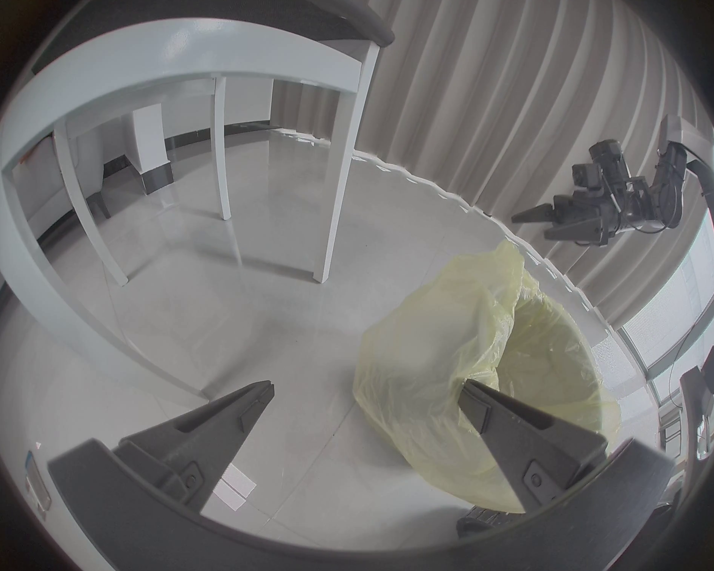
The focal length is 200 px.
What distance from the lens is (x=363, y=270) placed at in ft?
1.65

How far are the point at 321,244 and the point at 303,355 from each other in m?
0.21

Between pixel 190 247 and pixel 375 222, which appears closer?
pixel 190 247

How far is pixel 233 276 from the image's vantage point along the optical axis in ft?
1.29

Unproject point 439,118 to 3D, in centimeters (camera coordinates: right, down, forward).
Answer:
(48.6, -98.4, 88.4)

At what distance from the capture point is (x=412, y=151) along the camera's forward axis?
111.3 centimetres

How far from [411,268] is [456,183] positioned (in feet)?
3.06

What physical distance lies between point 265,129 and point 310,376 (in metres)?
2.11

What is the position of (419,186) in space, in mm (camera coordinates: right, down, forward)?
(388, -613, 1111)

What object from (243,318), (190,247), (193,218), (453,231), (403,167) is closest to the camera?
(243,318)

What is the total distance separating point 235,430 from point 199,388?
295 millimetres

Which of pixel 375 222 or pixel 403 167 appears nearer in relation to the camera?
pixel 375 222

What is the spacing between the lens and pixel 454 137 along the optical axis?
0.95m

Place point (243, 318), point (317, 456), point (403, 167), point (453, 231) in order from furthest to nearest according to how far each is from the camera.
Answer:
point (403, 167)
point (453, 231)
point (243, 318)
point (317, 456)

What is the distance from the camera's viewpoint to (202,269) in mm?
383

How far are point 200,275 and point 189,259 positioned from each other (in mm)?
71

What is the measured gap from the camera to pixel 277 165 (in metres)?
0.85

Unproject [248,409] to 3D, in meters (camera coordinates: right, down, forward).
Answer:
(-0.049, 0.056, 0.072)

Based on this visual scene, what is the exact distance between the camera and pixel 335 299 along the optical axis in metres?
0.42

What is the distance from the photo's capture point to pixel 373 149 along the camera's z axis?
1.24 m

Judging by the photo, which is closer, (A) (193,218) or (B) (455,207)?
(A) (193,218)

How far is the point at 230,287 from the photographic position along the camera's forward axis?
375 millimetres

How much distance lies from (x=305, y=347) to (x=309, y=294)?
12.0cm
